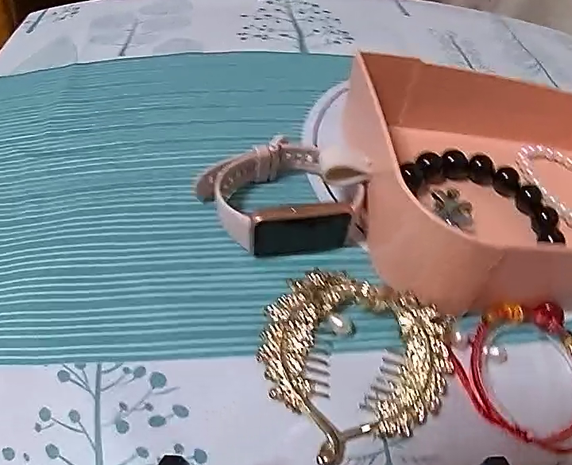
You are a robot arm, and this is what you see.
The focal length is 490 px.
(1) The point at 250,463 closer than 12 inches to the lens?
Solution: yes
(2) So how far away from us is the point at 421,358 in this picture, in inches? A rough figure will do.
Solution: 7 inches
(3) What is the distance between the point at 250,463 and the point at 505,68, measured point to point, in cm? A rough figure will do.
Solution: 35 centimetres
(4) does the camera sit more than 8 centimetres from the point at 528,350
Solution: yes
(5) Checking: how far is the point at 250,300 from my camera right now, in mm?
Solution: 193 millimetres
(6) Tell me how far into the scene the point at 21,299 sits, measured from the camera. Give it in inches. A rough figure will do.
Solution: 7 inches
